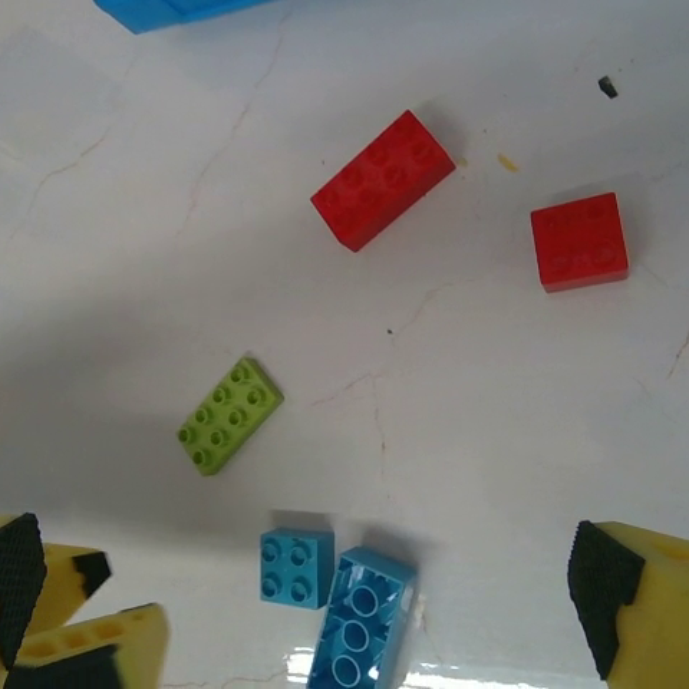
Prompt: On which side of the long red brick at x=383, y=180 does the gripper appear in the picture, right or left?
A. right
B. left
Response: B

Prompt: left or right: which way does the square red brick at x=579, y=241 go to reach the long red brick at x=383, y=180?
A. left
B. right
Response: A

